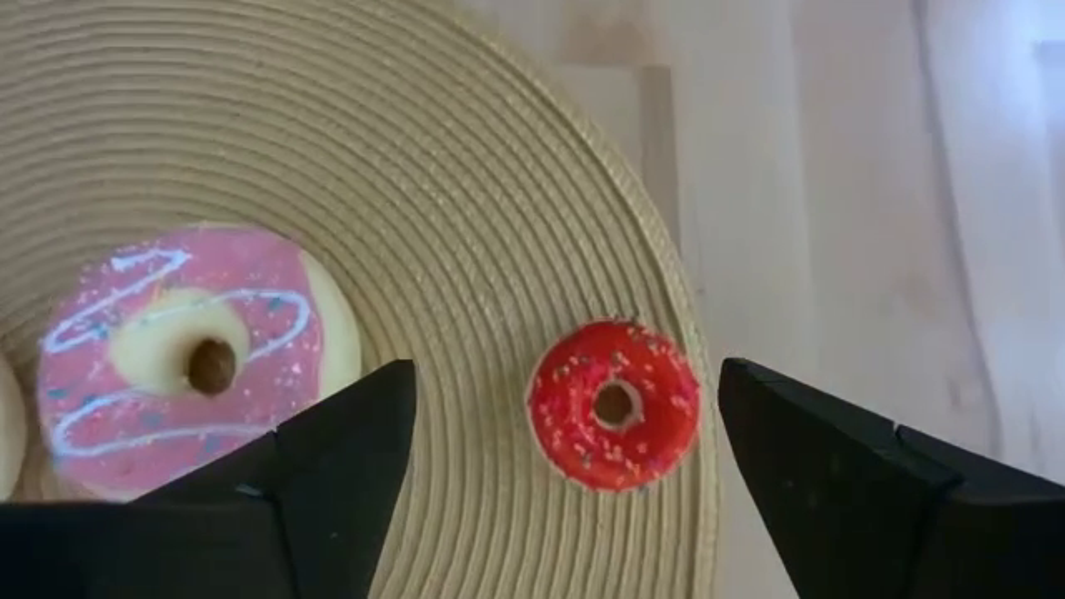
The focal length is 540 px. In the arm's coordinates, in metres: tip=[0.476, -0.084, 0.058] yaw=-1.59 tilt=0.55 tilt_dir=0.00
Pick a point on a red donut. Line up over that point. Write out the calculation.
Red donut: at (611, 401)
Where the gripper would land: (571, 390)
Offset right in the image: about 0.013 m
Offset up in the image: about -0.003 m
Image right, in the arm's axes = (cos(yaw), sin(yaw)) = (cos(-1.59), sin(-1.59)) = (-0.019, -1.000)
Image up, in the arm's axes = (-sin(yaw), cos(yaw)) = (1.000, -0.019)
Move = offset right * image right + offset up * image up = 0.013 * (-0.019, -1.000) + (-0.003) * (1.000, -0.019) = (-0.003, -0.013) m
New position = tip + move = (0.476, -0.084) + (-0.003, -0.013) = (0.473, -0.097) m
Length of the move = sqrt((-0.003)^2 + (-0.013)^2) = 0.013 m
Lined up to begin with (within 0.02 m)? 0.013 < 0.02, so yes
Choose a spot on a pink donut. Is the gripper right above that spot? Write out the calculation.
Pink donut: at (135, 433)
Where the gripper would land: (571, 390)
Offset right in the image: about -0.111 m
Offset up in the image: about -0.012 m
Image right, in the arm's axes = (cos(yaw), sin(yaw)) = (cos(-1.59), sin(-1.59)) = (-0.019, -1.000)
Image up, in the arm's axes = (-sin(yaw), cos(yaw)) = (1.000, -0.019)
Move = offset right * image right + offset up * image up = -0.111 * (-0.019, -1.000) + (-0.012) * (1.000, -0.019) = (-0.010, 0.111) m
New position = tip + move = (0.476, -0.084) + (-0.010, 0.111) = (0.466, 0.027) m
Length of the move = sqrt((-0.010)^2 + 0.111^2) = 0.111 m
Lined up (within 0.02 m)? 0.111 >= 0.02, so no
